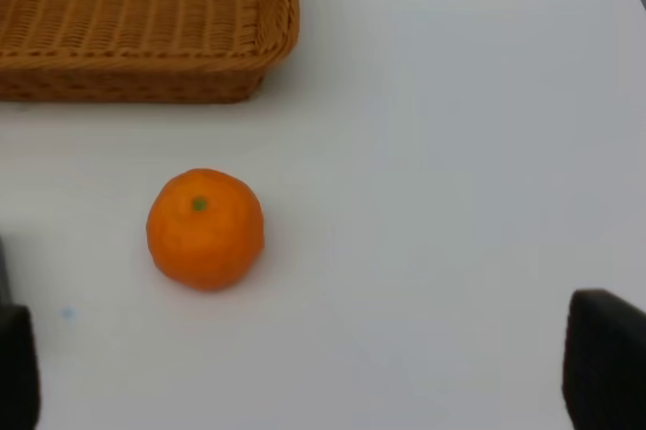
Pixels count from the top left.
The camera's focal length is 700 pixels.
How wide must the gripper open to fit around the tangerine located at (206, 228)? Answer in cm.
7.0 cm

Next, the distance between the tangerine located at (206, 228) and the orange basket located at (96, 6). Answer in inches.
12.5 in

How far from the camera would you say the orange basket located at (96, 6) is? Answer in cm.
63.6 cm

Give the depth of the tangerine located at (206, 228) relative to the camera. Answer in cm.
40.4 cm

